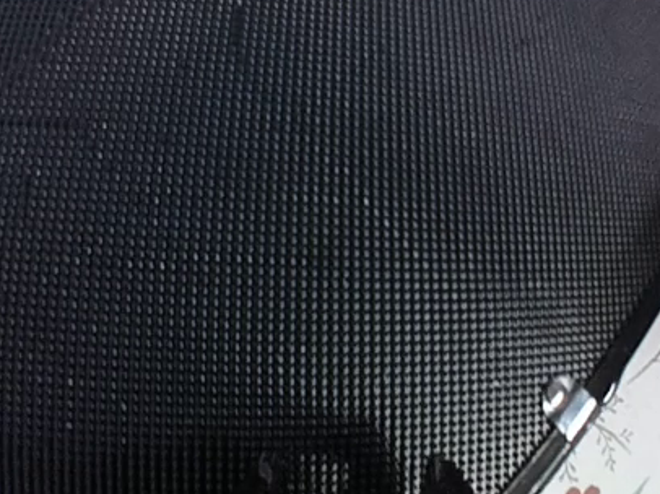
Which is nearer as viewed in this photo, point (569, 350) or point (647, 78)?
point (569, 350)

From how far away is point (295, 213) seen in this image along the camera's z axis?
4.36 inches

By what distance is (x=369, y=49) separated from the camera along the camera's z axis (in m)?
0.121

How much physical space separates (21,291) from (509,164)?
0.357ft

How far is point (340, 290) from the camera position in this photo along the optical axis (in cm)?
11.0

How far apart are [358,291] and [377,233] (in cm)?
1.3

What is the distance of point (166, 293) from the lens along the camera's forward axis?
0.338 ft

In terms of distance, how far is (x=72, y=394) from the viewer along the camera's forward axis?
9.5 cm

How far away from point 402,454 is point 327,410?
0.018 m

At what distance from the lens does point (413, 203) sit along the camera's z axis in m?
0.116

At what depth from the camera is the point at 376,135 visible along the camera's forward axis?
0.384ft

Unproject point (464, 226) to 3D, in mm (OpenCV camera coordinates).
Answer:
(29, -4, 118)

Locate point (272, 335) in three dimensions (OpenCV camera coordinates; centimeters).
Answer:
(-1.1, 1.7, 10.5)

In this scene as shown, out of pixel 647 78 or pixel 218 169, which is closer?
pixel 218 169

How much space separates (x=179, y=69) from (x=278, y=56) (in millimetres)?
22

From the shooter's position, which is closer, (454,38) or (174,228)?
(174,228)

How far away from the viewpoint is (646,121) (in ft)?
0.443

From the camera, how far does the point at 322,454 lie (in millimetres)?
103

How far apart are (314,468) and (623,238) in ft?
0.301

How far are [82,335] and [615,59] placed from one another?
0.151 m

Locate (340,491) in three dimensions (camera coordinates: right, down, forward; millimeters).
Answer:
(1, 39, 82)
